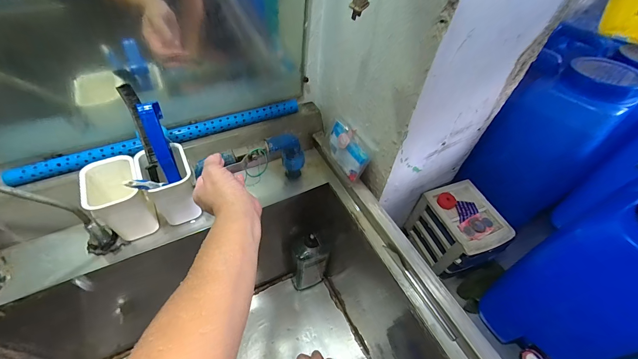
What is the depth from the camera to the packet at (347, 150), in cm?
56.1
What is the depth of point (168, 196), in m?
0.449
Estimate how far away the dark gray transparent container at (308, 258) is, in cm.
76.2
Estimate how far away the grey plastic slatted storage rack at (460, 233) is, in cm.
70.3
